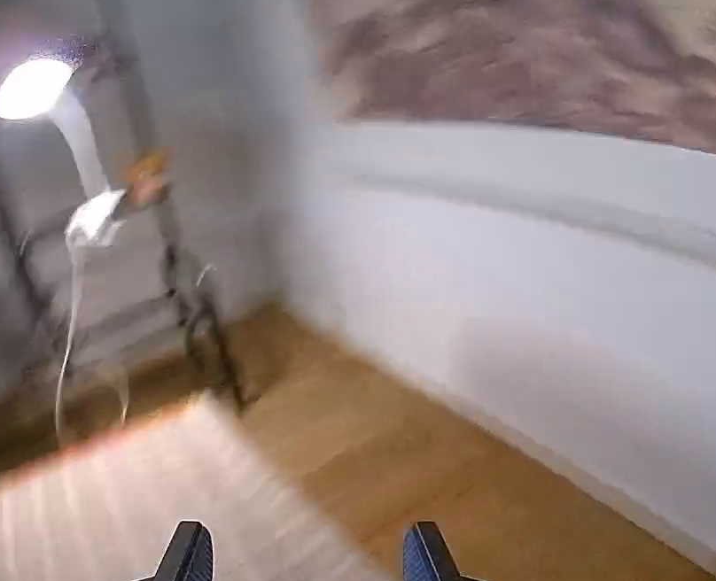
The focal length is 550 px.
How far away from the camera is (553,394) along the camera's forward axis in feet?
3.148

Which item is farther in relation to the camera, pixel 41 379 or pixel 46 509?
pixel 41 379

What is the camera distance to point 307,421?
4.100 feet

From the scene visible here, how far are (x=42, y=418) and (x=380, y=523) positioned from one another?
1081 mm

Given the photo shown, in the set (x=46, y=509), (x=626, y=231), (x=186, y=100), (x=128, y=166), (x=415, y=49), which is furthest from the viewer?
(x=186, y=100)

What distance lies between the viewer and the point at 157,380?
4.983 ft

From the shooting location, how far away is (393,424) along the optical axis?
3.904 feet

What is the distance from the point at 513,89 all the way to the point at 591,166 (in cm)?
16.9

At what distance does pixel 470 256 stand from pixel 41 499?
0.830 meters

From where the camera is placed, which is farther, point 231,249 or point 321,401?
point 231,249

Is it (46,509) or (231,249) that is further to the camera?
(231,249)

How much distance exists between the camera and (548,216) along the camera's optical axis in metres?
0.829

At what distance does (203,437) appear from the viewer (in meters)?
0.666

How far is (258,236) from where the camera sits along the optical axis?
1.873 meters

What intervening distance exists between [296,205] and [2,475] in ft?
3.681

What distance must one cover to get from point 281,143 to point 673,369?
1.168 meters

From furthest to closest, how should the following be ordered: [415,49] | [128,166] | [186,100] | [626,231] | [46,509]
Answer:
[186,100]
[128,166]
[415,49]
[626,231]
[46,509]

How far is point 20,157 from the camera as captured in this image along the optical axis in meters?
1.284

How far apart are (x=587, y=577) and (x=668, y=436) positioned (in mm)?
258

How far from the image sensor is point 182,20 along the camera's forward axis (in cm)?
151.9

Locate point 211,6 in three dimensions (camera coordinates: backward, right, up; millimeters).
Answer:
(-1523, -428, 919)

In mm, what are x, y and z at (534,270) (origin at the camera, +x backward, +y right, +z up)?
(-902, 300, 42)

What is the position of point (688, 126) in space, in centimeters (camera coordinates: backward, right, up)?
(-57.3, 41.1, 22.3)
